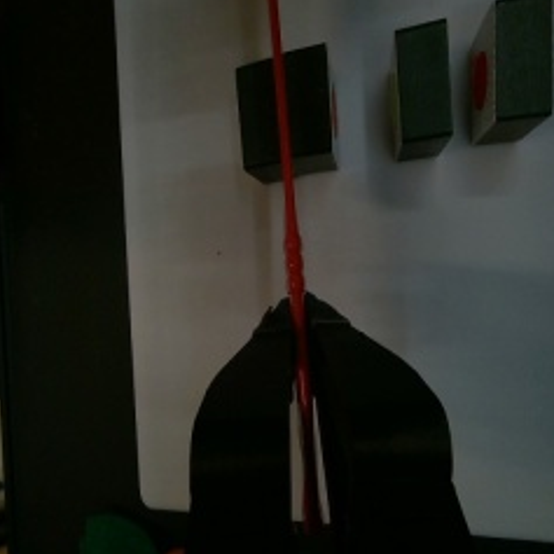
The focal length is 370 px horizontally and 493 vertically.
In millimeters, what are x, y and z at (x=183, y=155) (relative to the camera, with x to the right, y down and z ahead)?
(-53, -52, 209)

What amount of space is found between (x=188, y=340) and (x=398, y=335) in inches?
4.65

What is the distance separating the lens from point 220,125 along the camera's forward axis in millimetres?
203

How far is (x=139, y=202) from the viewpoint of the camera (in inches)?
8.55

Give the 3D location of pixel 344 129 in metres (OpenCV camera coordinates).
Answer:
(0.035, -0.057, 0.188)

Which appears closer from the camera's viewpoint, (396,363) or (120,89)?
(396,363)

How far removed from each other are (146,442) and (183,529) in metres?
0.05

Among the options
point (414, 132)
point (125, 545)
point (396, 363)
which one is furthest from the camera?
point (125, 545)

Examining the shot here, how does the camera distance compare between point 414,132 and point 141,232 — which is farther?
point 141,232

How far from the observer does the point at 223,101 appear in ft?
0.66

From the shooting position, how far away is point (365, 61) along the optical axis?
0.604 ft

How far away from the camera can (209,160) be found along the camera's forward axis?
206 millimetres

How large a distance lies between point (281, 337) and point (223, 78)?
13.9 centimetres

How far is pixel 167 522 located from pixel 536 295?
227 millimetres

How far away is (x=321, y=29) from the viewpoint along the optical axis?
188 mm

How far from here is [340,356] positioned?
3.69 inches

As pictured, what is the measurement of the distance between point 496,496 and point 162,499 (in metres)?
0.19

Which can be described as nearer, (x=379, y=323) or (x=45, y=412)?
(x=379, y=323)

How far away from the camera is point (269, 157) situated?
0.526ft

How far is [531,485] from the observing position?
0.18 meters

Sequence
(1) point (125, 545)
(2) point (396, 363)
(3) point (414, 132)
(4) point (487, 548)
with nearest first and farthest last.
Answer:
(2) point (396, 363) < (3) point (414, 132) < (4) point (487, 548) < (1) point (125, 545)

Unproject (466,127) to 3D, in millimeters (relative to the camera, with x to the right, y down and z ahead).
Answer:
(92, -55, 175)

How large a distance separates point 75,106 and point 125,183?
1.91 inches
